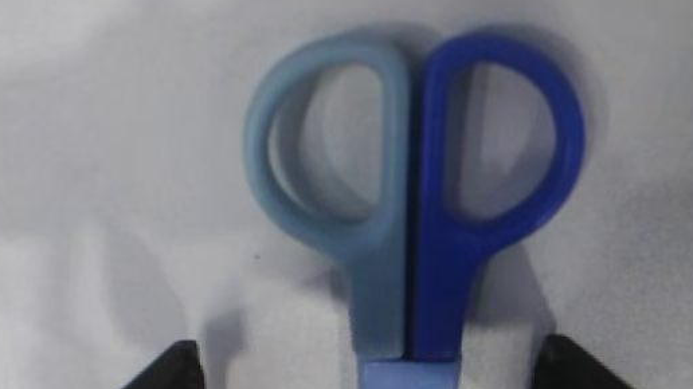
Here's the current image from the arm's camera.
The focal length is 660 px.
**What's the distance from the claw tips to the blue scissors seen at x=408, y=286?**
Roughly 1.8 centimeters.

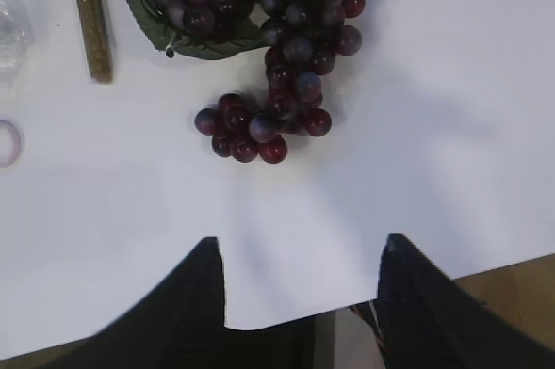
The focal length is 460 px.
**What's the distance from the claw tips to the grape seen at x=269, y=33?**
Roughly 19.6 centimeters.

